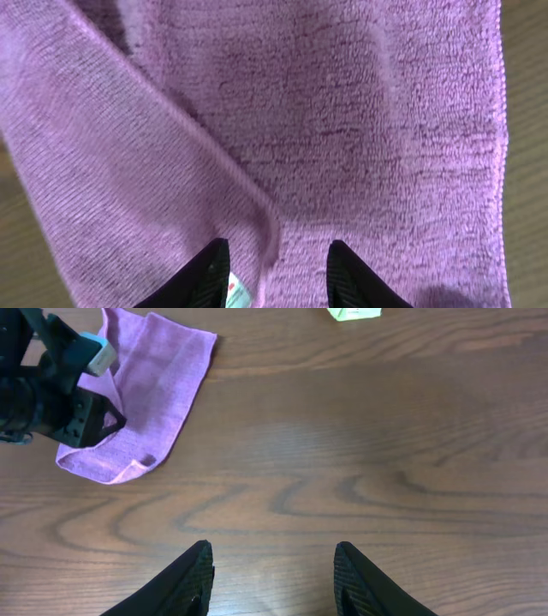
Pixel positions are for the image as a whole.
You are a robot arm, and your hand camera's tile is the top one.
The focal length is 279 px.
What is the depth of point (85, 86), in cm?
12.5
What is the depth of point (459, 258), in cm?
12.0
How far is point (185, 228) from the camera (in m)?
0.128
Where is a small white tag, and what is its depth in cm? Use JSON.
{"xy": [241, 290], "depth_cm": 12.7}
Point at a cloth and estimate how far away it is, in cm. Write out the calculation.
Location: (359, 128)
Edges: (12, 154), (506, 154)
Apparent size = 506 − 12 = 494 px
Actual size ≈ 22.2 cm
Depth = focal length × actual size / apparent size = 279 × 22.2 / 494 = 12.5 cm
